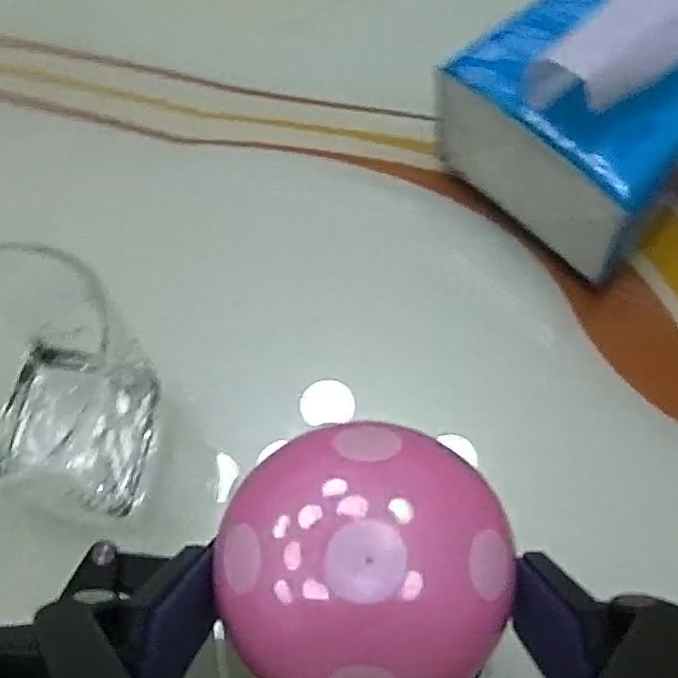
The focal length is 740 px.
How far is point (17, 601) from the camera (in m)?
0.274
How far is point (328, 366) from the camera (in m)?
0.304
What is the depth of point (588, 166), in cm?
25.4
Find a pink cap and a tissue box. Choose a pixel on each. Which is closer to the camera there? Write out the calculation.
Pink cap: pixel (360, 550), depth ≈ 12.4 cm
Tissue box: pixel (583, 176), depth ≈ 25.8 cm
Depths: 12.4 < 25.8
Closer: pink cap
